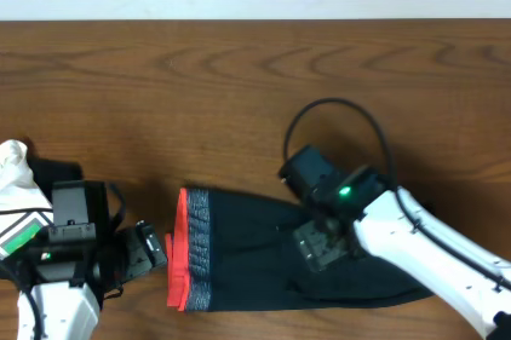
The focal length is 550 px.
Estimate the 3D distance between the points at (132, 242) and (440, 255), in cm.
41.1
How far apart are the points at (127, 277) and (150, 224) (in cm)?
8.0
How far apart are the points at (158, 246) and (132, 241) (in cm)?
3.7
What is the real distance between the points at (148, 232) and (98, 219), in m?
0.130
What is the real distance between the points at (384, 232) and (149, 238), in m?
0.350
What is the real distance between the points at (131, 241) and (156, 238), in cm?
3.6
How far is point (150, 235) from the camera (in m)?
0.753
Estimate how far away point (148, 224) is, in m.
0.760
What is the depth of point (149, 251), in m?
0.752
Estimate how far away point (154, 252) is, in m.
0.753
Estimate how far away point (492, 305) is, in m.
0.455
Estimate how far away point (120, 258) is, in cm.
68.9
